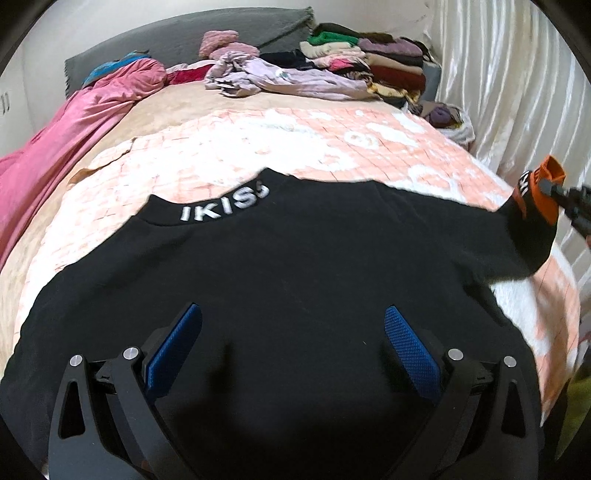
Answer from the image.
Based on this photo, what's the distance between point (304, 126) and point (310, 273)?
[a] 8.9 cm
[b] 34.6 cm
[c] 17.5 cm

b

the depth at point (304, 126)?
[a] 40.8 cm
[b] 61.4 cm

a

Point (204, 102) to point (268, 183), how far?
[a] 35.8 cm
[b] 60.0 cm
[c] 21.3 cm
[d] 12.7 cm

b

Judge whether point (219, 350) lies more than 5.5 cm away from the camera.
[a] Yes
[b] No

a

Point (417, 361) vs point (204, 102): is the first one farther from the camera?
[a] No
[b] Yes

a

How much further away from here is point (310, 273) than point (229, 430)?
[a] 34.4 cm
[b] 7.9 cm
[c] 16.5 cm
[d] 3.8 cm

b

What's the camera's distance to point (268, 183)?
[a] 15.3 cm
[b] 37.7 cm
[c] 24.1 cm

c

